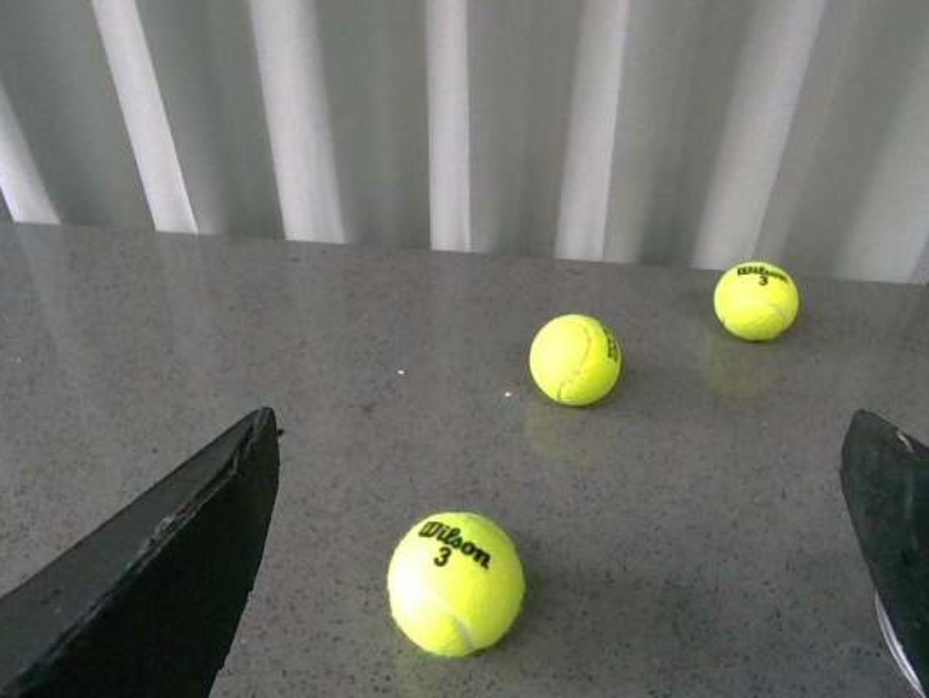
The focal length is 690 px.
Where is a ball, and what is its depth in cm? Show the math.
Pixel: (455, 569)
Edge pixels: (387, 584), (524, 584)
Size in pixels = 524 - 387 = 137 px
Real size ≈ 6.7 cm
Depth = focal length × real size / size in pixels = 690 × 6.7 / 137 = 33.7 cm
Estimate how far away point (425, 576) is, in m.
0.326
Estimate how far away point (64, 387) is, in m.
0.508
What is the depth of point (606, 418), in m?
0.508
